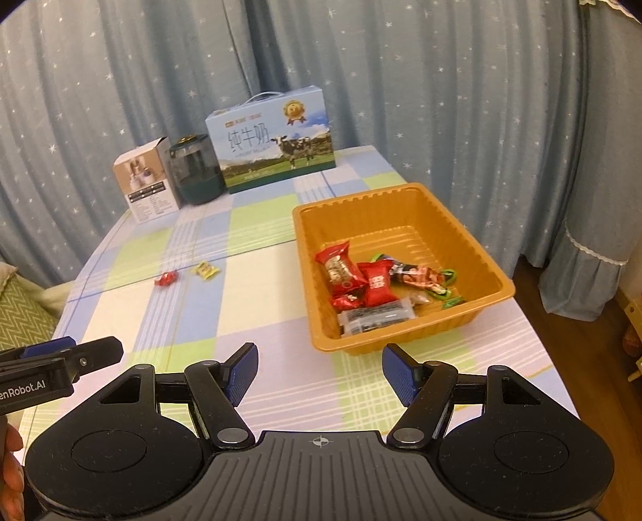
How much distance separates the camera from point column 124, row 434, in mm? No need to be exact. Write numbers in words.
Forty-nine millimetres.

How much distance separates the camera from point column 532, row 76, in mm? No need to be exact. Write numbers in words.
Six hundred sixty-four millimetres.

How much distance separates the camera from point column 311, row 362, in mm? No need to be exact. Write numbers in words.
Three hundred twenty-nine millimetres.

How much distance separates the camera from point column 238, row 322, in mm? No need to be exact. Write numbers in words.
Three hundred ninety-three millimetres.

